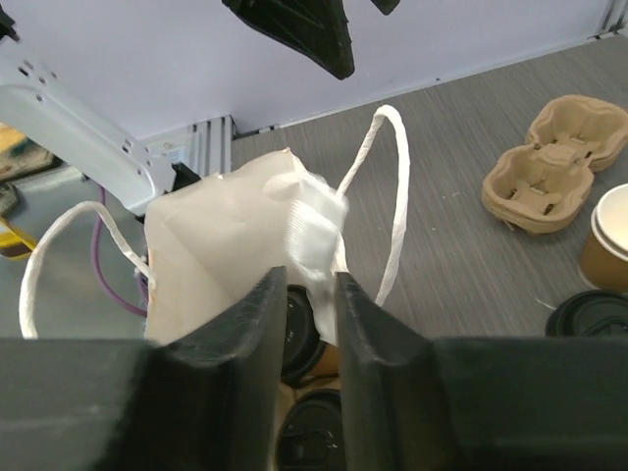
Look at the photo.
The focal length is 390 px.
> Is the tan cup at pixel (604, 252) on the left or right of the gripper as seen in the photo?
Going by the photo, right.
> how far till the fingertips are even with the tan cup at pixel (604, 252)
The tan cup at pixel (604, 252): 14 centimeters.
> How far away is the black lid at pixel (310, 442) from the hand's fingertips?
Close to 21 centimeters.
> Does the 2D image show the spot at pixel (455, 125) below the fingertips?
No.
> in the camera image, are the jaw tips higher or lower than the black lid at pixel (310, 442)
In the camera image, the jaw tips appear higher than the black lid at pixel (310, 442).
